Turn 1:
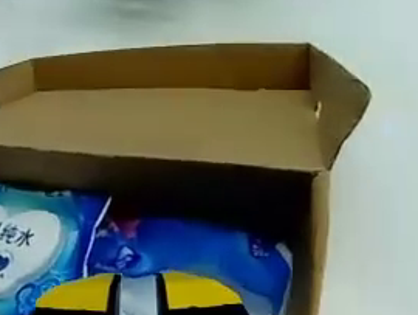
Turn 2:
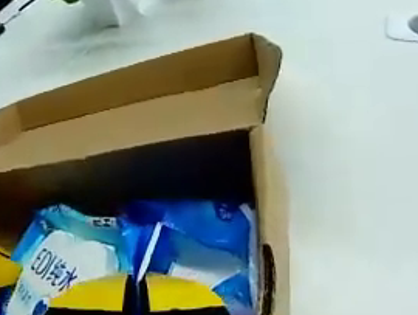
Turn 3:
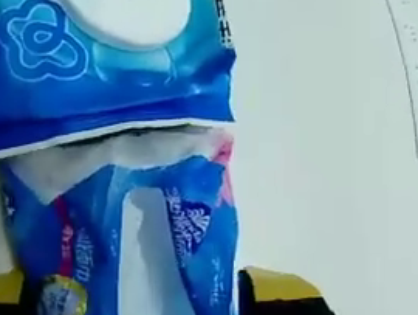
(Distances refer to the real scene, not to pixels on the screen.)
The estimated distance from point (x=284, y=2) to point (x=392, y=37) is 13.9 cm.
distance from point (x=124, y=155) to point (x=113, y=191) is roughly 1.3 cm
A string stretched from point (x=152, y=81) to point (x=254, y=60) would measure 9.1 cm.
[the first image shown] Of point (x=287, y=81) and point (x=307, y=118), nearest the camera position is point (x=307, y=118).
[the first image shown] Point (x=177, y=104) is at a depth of 23.8 cm.
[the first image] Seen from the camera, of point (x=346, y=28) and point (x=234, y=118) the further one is point (x=346, y=28).
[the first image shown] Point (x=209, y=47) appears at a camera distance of 26.6 cm.
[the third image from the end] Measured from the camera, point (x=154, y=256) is 16.1 cm away.
